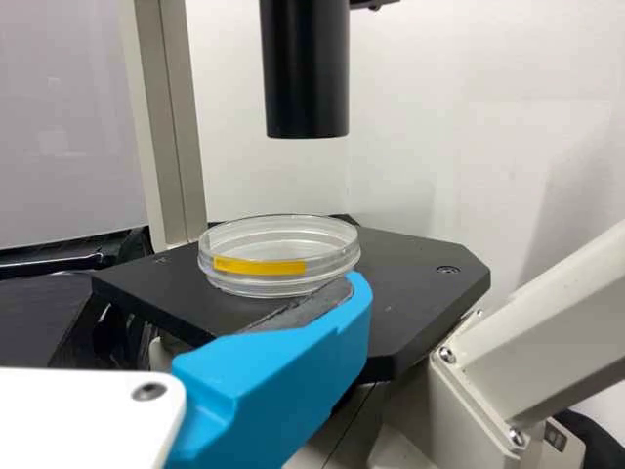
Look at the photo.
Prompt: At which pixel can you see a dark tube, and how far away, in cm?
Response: [305, 79], 21.1 cm

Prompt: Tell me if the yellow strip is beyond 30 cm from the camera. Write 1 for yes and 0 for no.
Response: 0

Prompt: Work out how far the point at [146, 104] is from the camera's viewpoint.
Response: The point at [146, 104] is at a depth of 29.5 cm.

